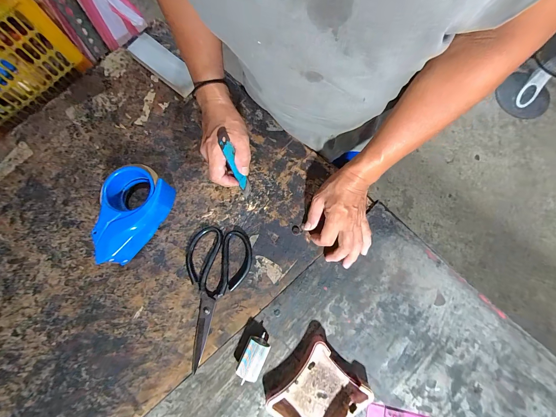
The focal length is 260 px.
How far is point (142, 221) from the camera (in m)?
0.40
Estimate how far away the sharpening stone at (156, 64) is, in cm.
51.8
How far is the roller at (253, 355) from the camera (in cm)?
39.2
